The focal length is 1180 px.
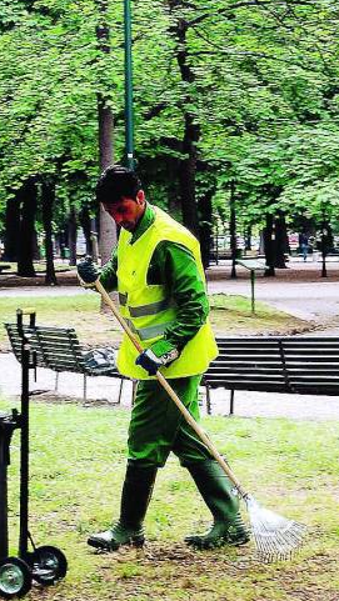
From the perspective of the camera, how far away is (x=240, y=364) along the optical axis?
11047 mm

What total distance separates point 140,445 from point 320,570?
1084 mm

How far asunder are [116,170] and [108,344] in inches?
509

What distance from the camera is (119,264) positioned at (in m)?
6.06

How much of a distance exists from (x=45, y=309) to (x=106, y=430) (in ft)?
45.9

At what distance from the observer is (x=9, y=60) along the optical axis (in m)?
23.2

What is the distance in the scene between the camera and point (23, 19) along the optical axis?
25434 millimetres

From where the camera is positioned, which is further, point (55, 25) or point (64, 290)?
point (64, 290)

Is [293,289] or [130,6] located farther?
[293,289]

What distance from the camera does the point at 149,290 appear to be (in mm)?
5966

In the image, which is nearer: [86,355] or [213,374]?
[213,374]

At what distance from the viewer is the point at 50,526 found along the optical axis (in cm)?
675

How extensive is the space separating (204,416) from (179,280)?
17.2ft

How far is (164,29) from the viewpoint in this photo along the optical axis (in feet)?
68.5

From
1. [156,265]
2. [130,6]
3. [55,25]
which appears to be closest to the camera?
[156,265]

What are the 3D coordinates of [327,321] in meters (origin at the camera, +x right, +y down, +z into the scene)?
(3.00, 0.40, 22.32)

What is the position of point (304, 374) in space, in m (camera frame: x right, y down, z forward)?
(1.23, 0.67, 10.69)

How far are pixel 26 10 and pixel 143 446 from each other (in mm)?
23095

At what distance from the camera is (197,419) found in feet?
20.4

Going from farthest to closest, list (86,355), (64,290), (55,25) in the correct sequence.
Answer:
(64,290) → (55,25) → (86,355)

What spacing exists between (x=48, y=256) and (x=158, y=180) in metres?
3.94

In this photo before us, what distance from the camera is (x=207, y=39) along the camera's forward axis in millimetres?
22017

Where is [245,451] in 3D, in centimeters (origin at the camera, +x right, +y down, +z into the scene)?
(57, 113, 880)
